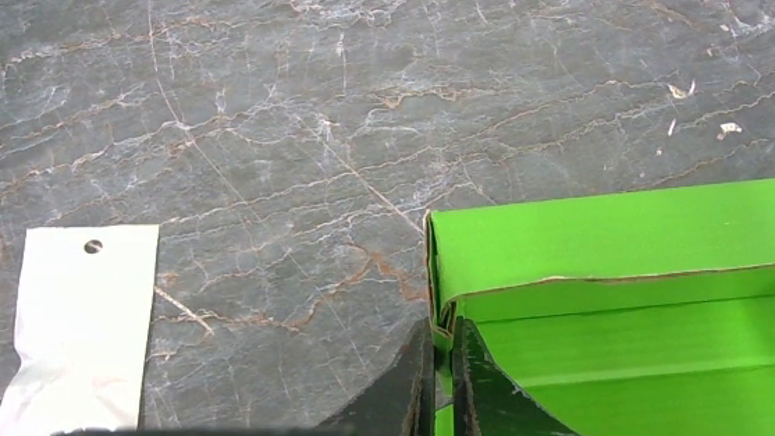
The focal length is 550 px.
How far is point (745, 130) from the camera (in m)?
0.214
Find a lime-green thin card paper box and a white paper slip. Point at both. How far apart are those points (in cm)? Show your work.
Lime-green thin card paper box: at (672, 314), depth ≈ 18.6 cm
White paper slip: at (88, 277), depth ≈ 19.5 cm
Gap across the image ≈ 20.7 cm
Depth gap = 19.5 - 18.6 = 0.9 cm
Total distance = √(gap across the image² + depth gap²) = √(20.7² + 0.9²) = 20.7 cm
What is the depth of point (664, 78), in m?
0.223
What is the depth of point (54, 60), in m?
0.231
